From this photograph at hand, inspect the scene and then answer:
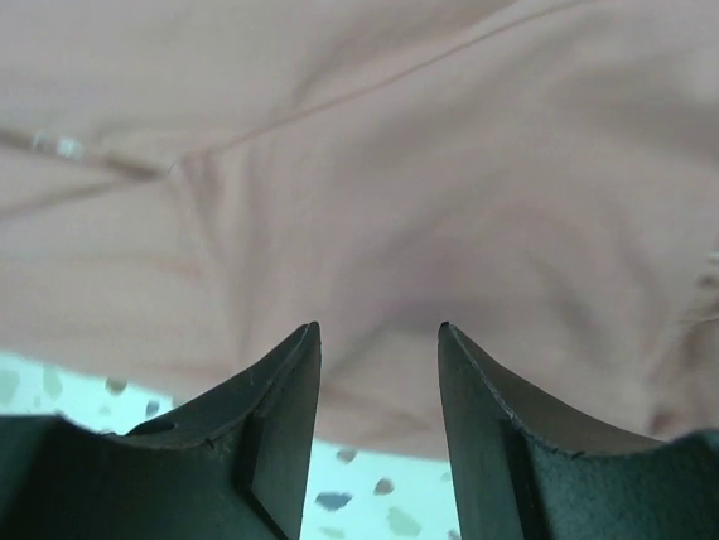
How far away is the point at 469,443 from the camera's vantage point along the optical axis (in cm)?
9.6

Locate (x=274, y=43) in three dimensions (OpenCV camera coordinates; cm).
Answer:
(-3.2, -8.6, 18.9)

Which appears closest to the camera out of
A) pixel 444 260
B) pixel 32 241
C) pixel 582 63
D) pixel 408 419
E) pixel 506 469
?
pixel 506 469

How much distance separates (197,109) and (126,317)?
0.114 m

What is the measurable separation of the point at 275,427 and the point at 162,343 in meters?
0.187

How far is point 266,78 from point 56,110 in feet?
0.352

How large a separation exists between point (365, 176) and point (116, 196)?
120 millimetres

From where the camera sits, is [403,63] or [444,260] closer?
[403,63]

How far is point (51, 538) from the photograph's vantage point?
36 mm

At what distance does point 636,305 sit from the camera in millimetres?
184

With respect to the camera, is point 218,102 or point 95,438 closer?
point 95,438

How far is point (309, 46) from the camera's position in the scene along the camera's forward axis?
0.185 meters

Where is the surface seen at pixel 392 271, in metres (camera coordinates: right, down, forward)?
(0.014, 0.001, 0.207)

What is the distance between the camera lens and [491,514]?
77mm

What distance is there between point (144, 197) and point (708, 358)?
24.4 cm

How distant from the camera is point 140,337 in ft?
0.841

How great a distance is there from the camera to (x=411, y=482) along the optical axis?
0.784 ft

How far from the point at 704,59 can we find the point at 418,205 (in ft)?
0.350

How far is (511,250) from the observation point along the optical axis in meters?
0.192

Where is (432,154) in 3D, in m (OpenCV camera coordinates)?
(0.028, -0.044, 0.188)

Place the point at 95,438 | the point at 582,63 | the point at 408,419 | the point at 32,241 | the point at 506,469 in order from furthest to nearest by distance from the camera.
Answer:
the point at 32,241 > the point at 408,419 > the point at 582,63 > the point at 506,469 > the point at 95,438

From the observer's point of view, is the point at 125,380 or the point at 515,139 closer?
the point at 515,139

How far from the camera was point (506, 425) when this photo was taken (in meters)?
0.073
